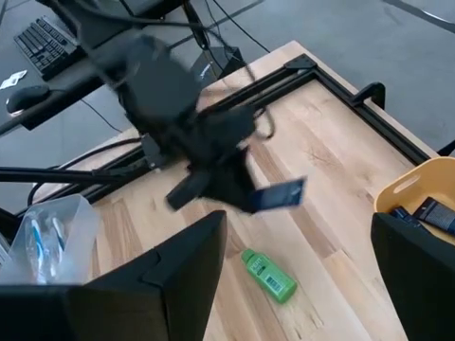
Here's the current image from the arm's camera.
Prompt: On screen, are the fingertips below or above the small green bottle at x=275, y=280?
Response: above

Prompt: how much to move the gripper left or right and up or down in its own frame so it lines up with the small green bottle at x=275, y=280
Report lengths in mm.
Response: 5 millimeters left / 253 millimeters down

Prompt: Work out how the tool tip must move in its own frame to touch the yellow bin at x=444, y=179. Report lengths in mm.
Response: 248 millimeters right / 116 millimeters down / 330 millimeters forward

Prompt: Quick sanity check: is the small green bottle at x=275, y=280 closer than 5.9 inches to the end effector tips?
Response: no

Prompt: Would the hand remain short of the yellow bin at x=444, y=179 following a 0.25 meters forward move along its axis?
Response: yes

